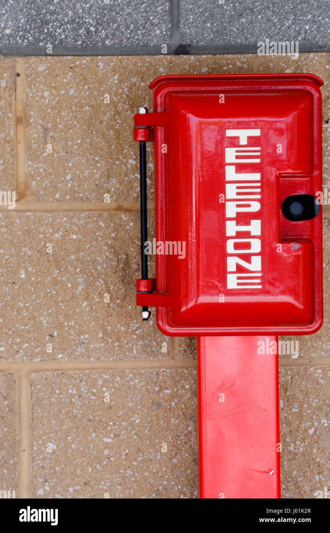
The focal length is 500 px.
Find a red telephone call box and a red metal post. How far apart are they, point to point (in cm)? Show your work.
Red telephone call box: at (236, 252), depth ≈ 54.0 cm
Red metal post: at (239, 417), depth ≈ 57.8 cm
Offset across the image ≈ 19.0 cm
Depth offset = 57.8 − 54.0 = 3.8 cm
Straight-line distance = √(offset across the image² + depth offset²) = √(19.0² + 3.8²) = 19.4 cm
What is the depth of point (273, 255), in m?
0.539
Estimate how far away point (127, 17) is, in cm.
63.8
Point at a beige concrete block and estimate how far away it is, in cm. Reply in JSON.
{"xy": [114, 435], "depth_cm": 65.5}
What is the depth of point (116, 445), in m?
0.655
